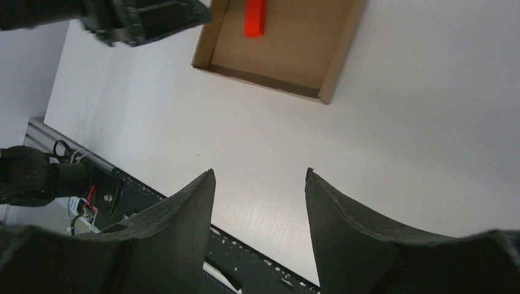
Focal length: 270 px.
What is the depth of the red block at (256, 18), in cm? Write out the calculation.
Actual size ≈ 2.7 cm
Endpoints: (244, 18), (264, 19)
Size in the image = √((264 − 244)² + (19 − 18)²) = 20 px
Depth = focal length × actual size / size in the image = 270 × 2.7 / 20 = 36.5 cm
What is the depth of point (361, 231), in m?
0.070
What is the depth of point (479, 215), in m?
0.233
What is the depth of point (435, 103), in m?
0.255
